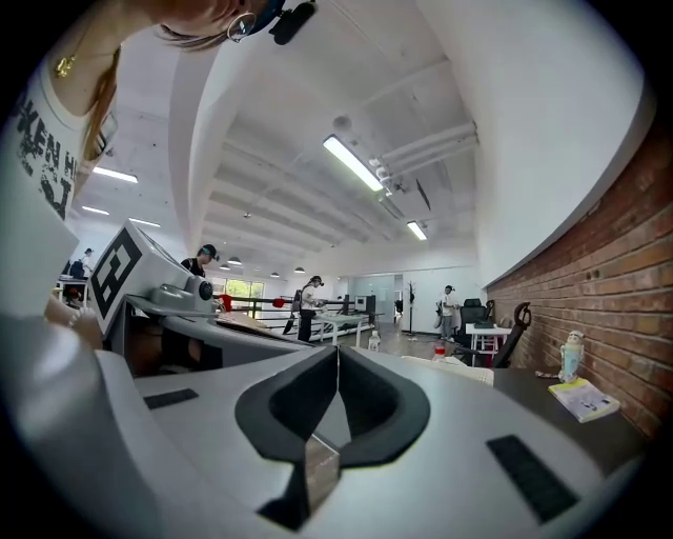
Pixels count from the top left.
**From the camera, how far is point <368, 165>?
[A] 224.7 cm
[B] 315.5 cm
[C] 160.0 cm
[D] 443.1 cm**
[A]

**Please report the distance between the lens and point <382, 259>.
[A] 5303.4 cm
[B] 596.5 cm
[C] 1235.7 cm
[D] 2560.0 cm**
[B]

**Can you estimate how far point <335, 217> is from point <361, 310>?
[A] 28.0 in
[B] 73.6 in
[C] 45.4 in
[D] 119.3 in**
[D]

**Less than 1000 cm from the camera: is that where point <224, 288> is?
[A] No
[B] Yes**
[B]

